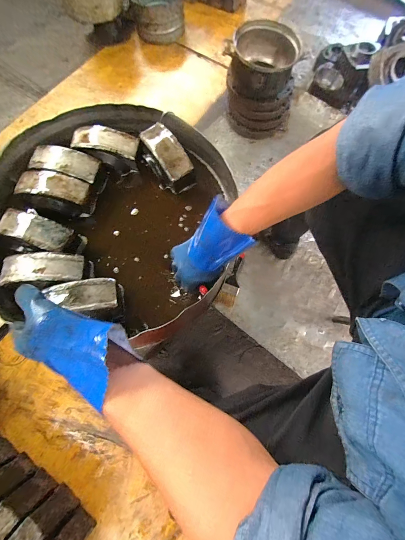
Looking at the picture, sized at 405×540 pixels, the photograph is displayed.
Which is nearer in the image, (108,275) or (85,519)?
(108,275)

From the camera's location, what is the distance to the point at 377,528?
0.16m

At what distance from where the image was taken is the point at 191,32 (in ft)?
4.48

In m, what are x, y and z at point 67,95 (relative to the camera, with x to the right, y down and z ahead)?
(-0.660, -0.853, 1.195)

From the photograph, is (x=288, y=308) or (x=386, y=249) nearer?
(x=386, y=249)

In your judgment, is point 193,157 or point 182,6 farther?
point 182,6

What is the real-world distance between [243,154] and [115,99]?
728 millimetres

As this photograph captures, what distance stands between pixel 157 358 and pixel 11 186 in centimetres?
62.3

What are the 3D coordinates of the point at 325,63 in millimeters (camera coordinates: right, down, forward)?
(603, -1015, 1202)

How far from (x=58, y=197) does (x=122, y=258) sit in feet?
0.63

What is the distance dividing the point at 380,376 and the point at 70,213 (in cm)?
65.2

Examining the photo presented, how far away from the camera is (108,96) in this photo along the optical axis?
1211mm

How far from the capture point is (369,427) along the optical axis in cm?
21.4

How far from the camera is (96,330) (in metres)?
0.24

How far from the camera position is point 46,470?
0.73 meters

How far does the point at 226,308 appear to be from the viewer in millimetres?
841

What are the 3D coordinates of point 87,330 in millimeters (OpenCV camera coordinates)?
(-115, 61, 244)

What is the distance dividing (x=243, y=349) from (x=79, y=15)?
69.63 inches

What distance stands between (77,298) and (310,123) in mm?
1181

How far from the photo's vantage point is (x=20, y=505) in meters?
0.59

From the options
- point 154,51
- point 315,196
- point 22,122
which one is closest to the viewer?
point 315,196

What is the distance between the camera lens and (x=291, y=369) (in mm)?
792

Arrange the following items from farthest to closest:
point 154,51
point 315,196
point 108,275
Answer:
point 154,51 > point 108,275 > point 315,196
